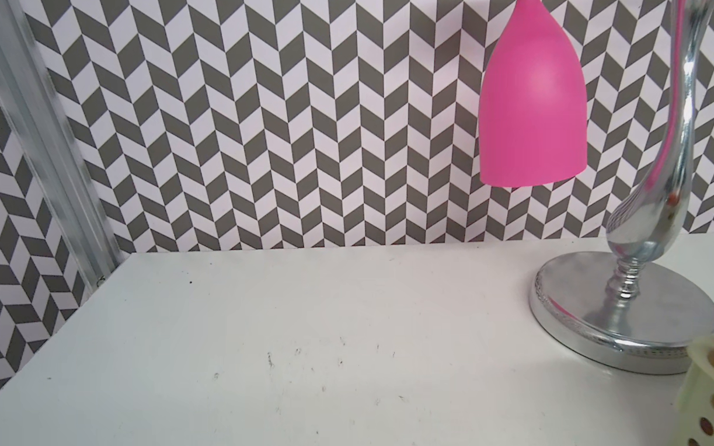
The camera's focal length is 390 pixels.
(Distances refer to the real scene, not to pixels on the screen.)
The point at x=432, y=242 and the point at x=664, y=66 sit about 29 cm from each other.
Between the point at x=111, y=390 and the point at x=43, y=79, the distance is 30 cm.
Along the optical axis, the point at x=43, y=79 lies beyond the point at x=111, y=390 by 13 cm.
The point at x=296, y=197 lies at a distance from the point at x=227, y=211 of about 8 cm.
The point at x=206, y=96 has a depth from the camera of 42 cm.
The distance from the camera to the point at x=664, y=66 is 41 cm.
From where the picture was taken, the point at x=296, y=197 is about 46 cm away.
